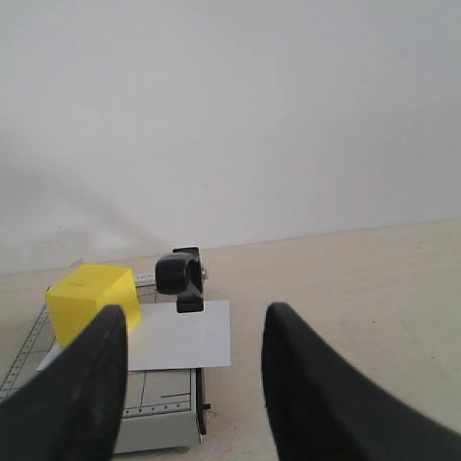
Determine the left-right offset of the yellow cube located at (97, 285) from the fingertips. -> left 91 mm
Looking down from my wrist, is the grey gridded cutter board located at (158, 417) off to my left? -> yep
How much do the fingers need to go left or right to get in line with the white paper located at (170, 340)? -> left 22 mm
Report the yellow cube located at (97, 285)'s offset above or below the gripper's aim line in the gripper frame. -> down 153 mm
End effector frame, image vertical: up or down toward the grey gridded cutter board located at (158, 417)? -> down
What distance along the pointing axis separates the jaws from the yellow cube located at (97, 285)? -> ~296 mm
